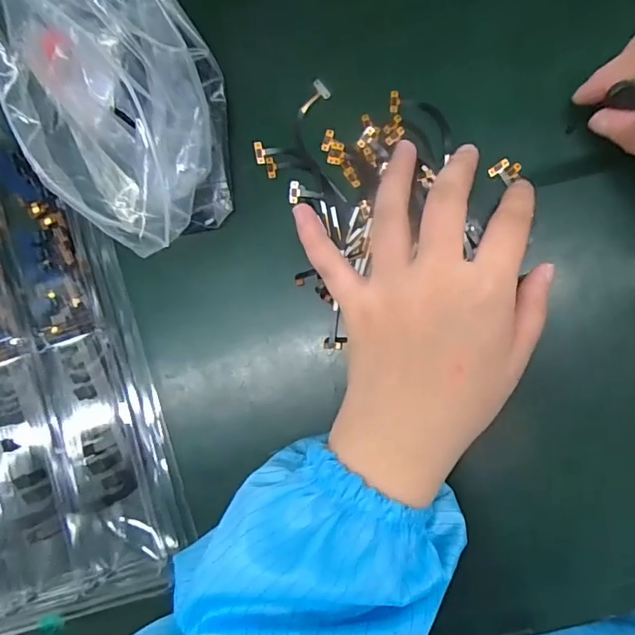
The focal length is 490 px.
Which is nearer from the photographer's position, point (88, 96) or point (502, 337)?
point (502, 337)

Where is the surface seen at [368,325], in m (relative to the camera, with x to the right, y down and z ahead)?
(0.023, 0.004, 0.213)

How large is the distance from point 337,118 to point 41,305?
0.18 meters

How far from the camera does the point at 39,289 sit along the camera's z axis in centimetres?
27.5

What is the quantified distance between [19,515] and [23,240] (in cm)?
14.5

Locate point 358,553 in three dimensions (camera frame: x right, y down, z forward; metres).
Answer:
(0.016, 0.087, 0.177)

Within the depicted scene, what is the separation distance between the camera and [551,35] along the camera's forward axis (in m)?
0.25

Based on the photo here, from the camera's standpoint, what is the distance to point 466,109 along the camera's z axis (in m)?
0.25

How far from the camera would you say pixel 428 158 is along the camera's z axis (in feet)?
0.83

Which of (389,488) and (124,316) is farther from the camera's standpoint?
(124,316)

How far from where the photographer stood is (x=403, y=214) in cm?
22.1

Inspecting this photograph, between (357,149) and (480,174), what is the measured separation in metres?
0.07

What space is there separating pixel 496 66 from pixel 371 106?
6.7 cm

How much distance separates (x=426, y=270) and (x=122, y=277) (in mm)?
158

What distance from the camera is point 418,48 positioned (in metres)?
0.26

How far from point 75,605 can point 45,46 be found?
26.0cm

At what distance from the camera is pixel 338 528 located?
0.592 ft

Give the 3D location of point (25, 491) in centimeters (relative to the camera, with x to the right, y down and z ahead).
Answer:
(-15.1, 9.2, 27.1)

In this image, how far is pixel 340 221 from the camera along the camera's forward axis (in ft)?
0.85

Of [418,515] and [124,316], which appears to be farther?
[124,316]

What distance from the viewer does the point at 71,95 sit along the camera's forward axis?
0.25 m
